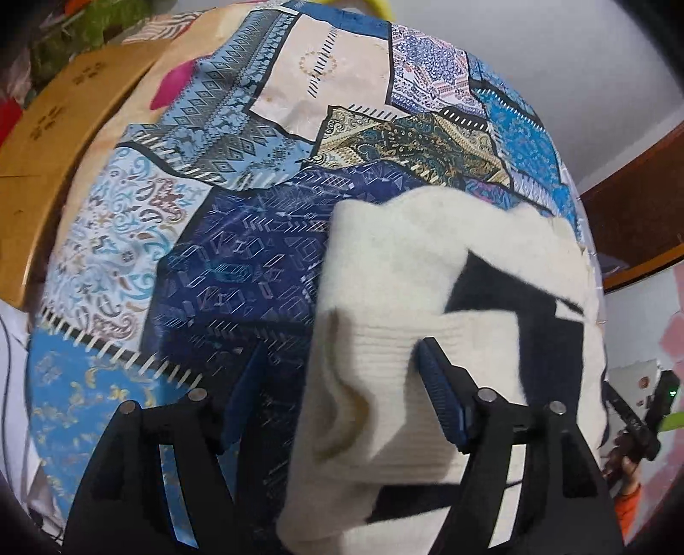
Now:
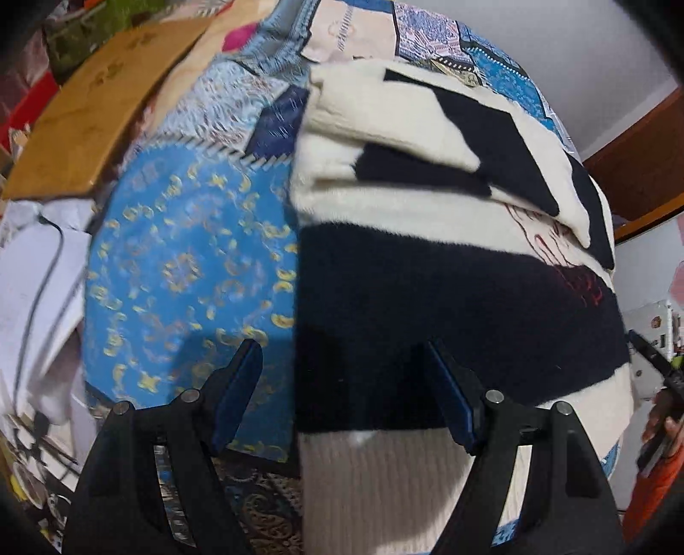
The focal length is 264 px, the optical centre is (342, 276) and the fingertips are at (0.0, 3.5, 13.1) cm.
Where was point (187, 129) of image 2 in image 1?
[68, 313]
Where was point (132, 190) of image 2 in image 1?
[41, 381]
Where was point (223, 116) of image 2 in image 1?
[108, 284]
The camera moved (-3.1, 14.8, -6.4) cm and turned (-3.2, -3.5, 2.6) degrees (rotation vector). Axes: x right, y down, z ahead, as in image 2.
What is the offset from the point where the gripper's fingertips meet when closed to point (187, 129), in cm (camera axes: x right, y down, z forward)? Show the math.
Match in image 1: (68, 313)
Lens distortion: too large to triangulate
Depth by eye ≈ 16.8 cm
Right of the camera ≈ -13.1 cm
Down from the camera ≈ -12.3 cm
Offset = (right, down, depth) − fingertips = (-13.1, -12.3, 16.8) − (0.0, 3.5, 13.1) = (-13.1, -15.8, 3.7) cm
Between the fingers? no
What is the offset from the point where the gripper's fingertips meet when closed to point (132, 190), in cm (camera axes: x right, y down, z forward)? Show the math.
Match in image 1: (41, 381)
Lens distortion: too large to triangulate
Depth by eye ≈ 15.4 cm
Right of the camera ≈ -17.0 cm
Down from the camera ≈ -6.9 cm
Offset = (right, down, depth) − fingertips = (-17.0, -6.9, 15.4) − (0.0, 3.5, 13.1) = (-17.0, -10.4, 2.3) cm
Between the fingers? no
